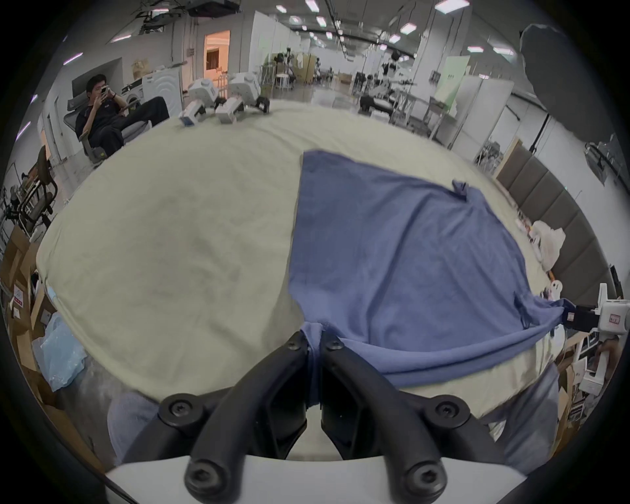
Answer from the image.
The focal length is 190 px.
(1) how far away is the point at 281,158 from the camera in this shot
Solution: 35.3 cm
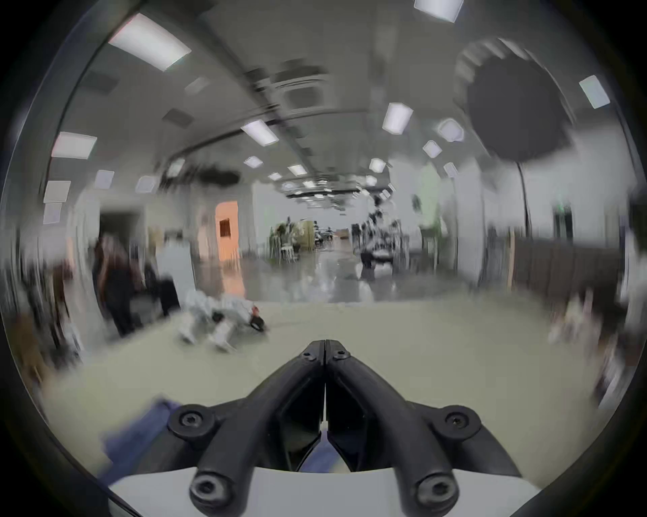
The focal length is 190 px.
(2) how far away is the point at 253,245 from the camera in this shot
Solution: 560.6 cm
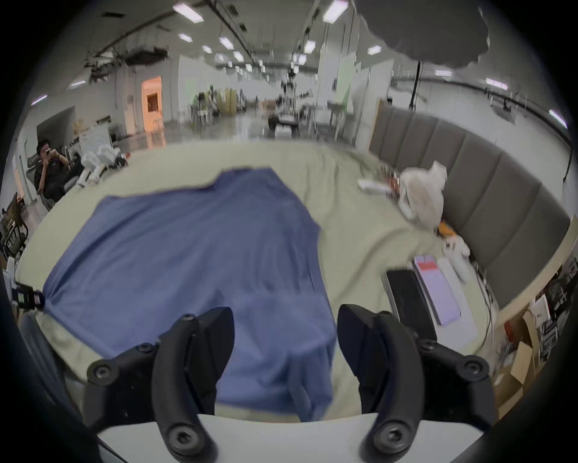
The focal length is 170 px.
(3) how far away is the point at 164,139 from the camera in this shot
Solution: 304.5 cm
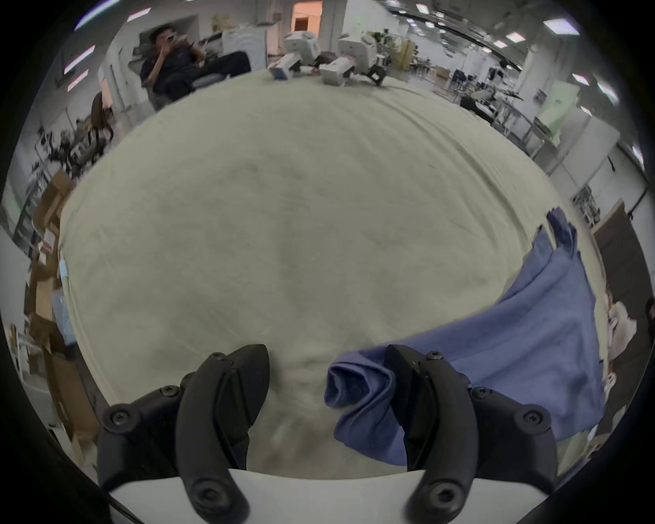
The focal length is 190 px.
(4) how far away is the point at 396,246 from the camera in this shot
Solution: 14.2 cm
